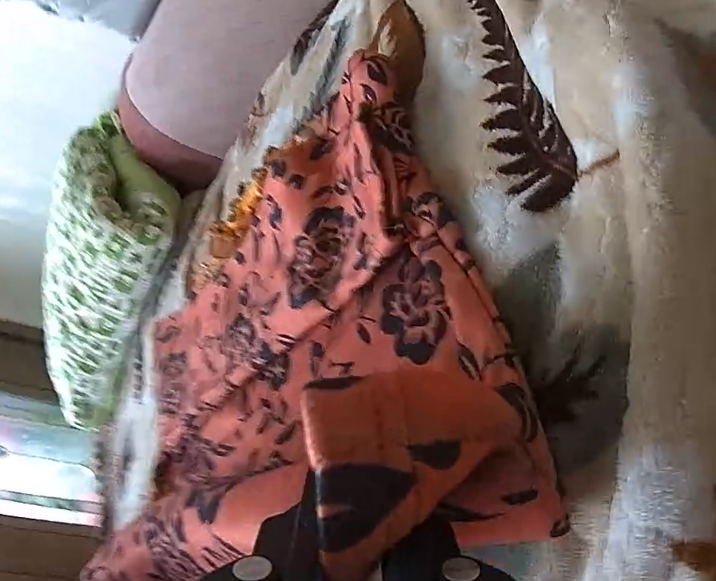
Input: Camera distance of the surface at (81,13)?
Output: 24.6 inches
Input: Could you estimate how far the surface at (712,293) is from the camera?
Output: 4.9 inches
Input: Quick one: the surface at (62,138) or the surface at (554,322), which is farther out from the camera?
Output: the surface at (62,138)
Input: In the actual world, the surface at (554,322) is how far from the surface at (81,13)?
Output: 33.1 inches
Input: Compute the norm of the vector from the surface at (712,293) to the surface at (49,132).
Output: 46.6 inches
